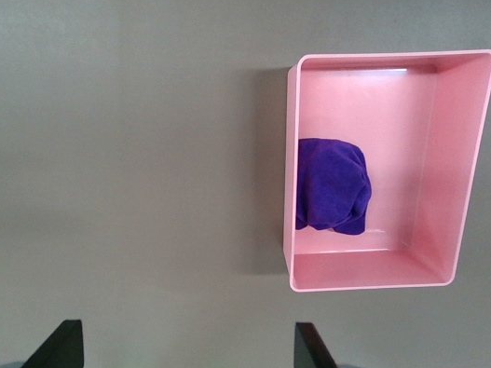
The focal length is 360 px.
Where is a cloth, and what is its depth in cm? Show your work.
Pixel: (333, 181)
Edge pixels: (332, 229), (336, 140)
Span in the image = √((336 - 332)² + (229 - 140)²) = 89 px
Real span ≈ 13.3 cm
Distance = focal length · real span / span in the image = 360 · 13.3 / 89 = 53.8 cm
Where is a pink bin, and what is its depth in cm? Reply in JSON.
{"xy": [412, 108], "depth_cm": 54.5}
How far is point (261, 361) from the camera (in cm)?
68.3
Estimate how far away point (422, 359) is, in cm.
68.8
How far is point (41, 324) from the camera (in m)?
0.649
